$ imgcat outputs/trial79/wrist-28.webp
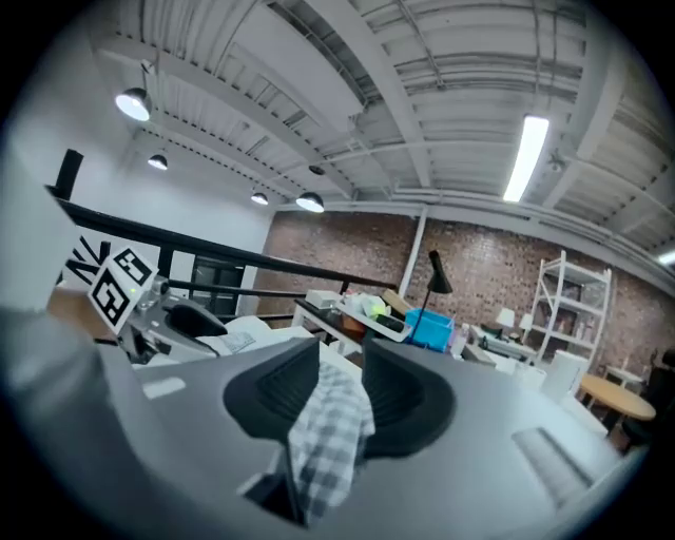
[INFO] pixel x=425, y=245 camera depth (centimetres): 266
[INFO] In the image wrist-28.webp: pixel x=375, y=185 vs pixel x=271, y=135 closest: pixel x=271, y=135
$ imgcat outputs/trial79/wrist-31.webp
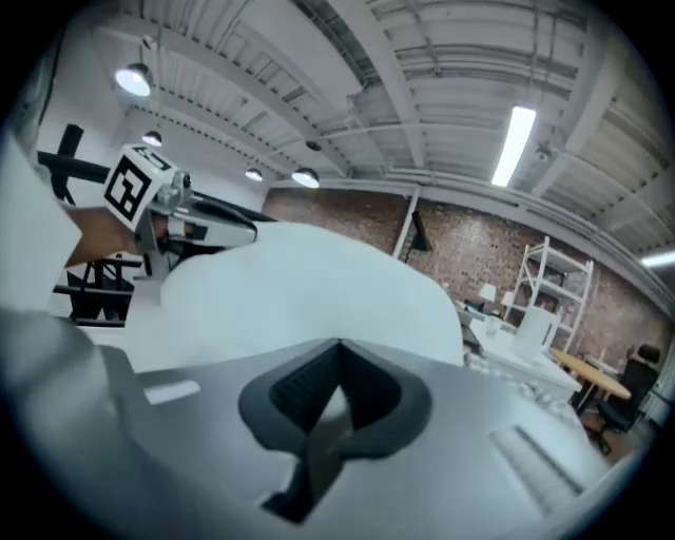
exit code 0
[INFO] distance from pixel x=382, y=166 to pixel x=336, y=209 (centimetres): 151
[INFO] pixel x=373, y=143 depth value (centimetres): 223
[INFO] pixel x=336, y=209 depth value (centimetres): 391
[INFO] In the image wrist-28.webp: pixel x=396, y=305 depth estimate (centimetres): 108
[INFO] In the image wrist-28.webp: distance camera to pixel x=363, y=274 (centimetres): 331
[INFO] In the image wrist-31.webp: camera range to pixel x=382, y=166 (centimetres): 289
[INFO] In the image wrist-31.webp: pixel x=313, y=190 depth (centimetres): 451
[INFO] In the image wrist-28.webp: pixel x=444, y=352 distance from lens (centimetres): 74
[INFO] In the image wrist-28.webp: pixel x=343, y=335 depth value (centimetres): 77
